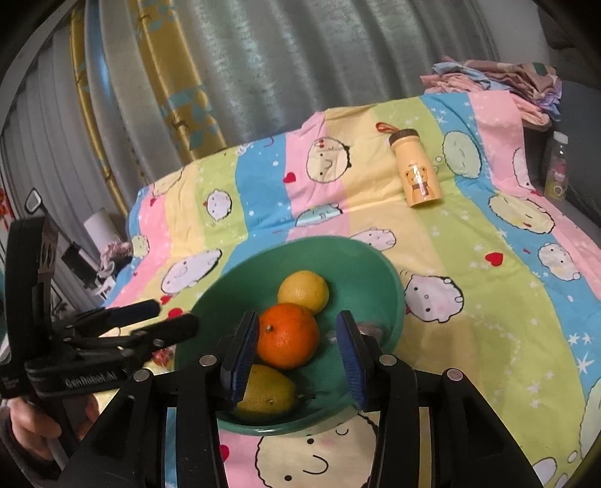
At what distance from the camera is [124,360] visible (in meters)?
0.087

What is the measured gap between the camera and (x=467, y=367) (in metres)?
0.142

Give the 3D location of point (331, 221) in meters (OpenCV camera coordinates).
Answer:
(0.062, -0.068, 0.439)

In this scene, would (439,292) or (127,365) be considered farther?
(439,292)

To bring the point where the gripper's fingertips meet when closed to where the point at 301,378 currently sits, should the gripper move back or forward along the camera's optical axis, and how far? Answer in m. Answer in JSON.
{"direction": "forward", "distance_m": 0.070}

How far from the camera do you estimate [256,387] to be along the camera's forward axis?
15.4 centimetres

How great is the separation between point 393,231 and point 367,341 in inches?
11.09

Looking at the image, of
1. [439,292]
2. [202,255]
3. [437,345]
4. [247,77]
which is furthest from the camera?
[247,77]

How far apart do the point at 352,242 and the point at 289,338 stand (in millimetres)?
109

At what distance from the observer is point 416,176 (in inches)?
13.41

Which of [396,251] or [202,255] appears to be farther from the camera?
[202,255]

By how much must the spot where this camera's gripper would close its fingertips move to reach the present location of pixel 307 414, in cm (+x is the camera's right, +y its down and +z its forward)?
(0.6, 9.4, 3.1)

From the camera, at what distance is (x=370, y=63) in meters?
0.630

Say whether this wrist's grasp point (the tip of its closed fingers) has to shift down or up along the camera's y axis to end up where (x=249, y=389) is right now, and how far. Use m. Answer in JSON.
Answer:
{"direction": "down", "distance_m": 0.064}

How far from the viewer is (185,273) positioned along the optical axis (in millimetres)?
469

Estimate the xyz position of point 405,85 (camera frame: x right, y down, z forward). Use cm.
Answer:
(44.1, -71.0, 68.8)

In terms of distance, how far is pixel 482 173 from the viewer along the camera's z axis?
365 millimetres

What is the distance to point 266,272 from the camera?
0.276 m

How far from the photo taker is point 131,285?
1.710ft

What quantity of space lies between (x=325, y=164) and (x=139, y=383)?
1.489ft

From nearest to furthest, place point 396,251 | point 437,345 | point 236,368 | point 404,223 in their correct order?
point 236,368
point 437,345
point 396,251
point 404,223

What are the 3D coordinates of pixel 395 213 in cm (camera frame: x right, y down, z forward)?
(17.2, -7.7, 38.2)

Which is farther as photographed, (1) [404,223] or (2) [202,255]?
(2) [202,255]

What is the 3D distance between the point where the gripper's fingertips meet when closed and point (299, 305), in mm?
91

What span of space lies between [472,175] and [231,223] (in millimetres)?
568

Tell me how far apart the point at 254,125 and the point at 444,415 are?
0.961 metres

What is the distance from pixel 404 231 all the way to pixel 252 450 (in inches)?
13.43
